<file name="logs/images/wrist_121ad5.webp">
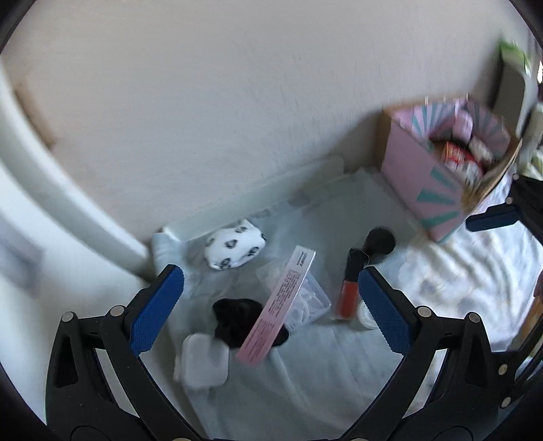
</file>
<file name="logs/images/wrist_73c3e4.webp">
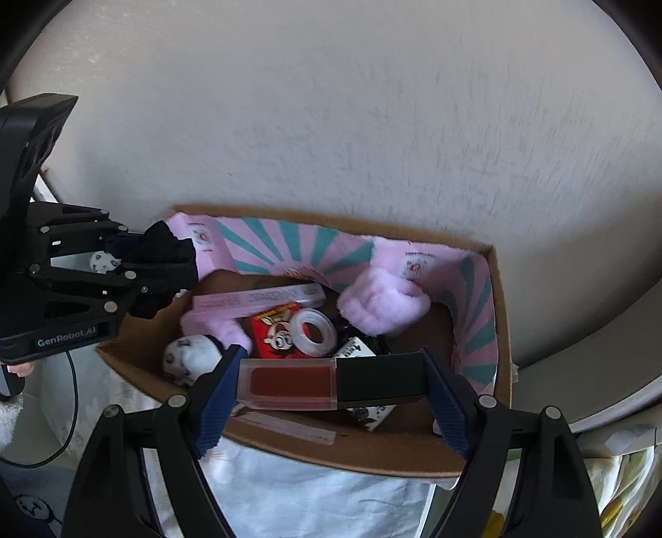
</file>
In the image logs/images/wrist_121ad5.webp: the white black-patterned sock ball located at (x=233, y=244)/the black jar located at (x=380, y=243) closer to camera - The black jar.
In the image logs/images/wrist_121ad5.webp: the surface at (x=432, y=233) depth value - 234 mm.
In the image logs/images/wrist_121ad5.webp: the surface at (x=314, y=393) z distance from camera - 185 mm.
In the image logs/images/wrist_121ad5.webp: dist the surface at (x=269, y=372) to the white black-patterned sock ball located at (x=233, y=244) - 180 mm.
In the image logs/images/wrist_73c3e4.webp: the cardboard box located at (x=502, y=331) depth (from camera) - 145 mm.
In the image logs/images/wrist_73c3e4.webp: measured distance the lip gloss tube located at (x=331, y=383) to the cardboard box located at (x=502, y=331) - 130 mm.
